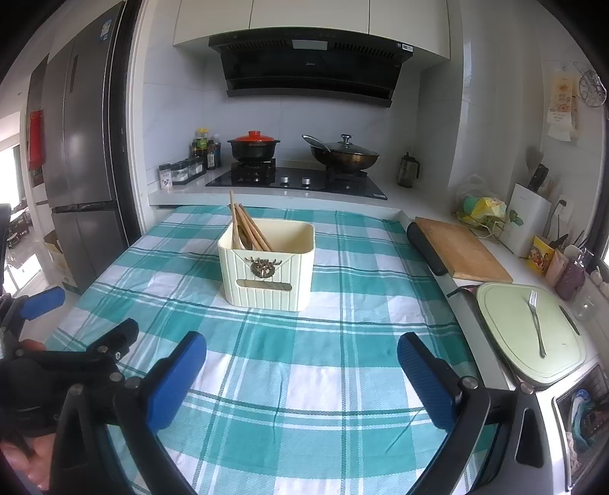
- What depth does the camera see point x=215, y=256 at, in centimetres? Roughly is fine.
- approximately 56 cm
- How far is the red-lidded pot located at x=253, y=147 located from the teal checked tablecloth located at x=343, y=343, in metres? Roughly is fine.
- approximately 0.90 m
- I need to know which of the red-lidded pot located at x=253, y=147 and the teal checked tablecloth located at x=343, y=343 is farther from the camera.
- the red-lidded pot
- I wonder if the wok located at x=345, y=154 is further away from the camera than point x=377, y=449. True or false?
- true
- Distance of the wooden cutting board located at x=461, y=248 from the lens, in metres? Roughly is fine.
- approximately 0.53 m
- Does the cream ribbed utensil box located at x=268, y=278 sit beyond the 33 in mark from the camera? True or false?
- false
